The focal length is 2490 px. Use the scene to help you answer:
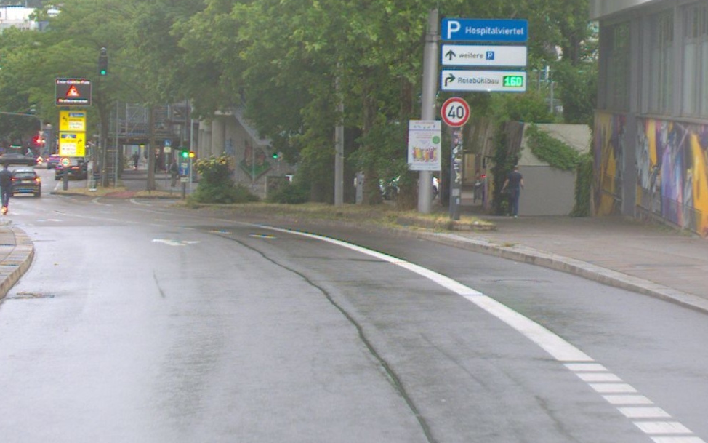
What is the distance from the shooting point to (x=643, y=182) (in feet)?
208

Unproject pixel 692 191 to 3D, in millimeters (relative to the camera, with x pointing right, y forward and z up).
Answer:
(7132, 52300, 619)

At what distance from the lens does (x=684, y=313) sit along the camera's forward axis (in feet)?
74.0

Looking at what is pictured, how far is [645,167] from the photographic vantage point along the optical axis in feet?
206

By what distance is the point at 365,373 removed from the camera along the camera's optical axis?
16.6 m

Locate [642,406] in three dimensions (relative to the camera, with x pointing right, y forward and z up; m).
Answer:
(1.67, 14.43, -1.07)

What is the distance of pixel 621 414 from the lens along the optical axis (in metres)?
14.1

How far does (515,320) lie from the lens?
71.9ft

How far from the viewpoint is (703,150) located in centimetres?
5024

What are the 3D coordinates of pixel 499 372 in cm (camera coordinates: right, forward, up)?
(98, 1682, -101)

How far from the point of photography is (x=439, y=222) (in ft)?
177

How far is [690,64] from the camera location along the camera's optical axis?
55943 mm
